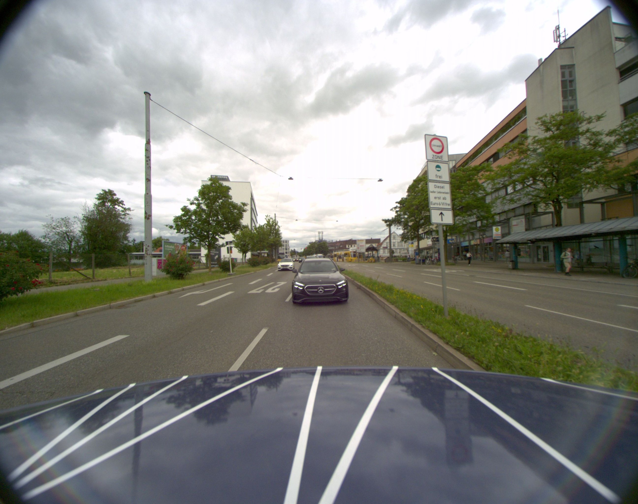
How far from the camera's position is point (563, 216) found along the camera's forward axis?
24.9 metres

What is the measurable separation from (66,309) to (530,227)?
121 feet

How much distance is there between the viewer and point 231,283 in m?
14.8

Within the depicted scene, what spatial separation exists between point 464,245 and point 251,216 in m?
55.3

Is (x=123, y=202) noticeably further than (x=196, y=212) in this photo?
Yes

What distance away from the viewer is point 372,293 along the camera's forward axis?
342 inches

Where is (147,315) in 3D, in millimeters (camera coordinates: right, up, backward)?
(-5514, -1941, -7157)

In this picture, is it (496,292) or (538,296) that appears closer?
(538,296)

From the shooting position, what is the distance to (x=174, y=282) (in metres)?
13.3

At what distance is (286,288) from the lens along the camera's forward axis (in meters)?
12.1

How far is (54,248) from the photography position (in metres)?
34.8

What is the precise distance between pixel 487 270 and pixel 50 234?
199 ft

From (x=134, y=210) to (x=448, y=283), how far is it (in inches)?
2316

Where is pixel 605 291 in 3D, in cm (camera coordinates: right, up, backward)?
(1360, -179, -1069)

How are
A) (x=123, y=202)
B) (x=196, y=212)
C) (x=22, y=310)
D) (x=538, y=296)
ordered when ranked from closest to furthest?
1. (x=22, y=310)
2. (x=538, y=296)
3. (x=196, y=212)
4. (x=123, y=202)

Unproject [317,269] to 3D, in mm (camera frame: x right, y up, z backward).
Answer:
(-122, -744, -11053)

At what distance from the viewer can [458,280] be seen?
1579 cm

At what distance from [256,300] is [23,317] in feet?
20.8

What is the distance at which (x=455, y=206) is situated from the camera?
26.0m

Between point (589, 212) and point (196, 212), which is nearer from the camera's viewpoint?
point (196, 212)

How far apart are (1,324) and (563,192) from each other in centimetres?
2815

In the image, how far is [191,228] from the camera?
1764 cm

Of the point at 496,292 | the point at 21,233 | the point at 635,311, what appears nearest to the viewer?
the point at 635,311
